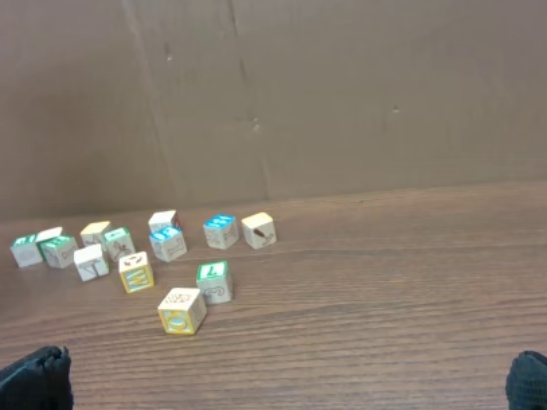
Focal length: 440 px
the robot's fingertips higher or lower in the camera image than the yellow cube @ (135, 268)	Lower.
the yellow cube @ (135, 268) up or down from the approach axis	Down.
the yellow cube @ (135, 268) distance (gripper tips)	16.4 in.
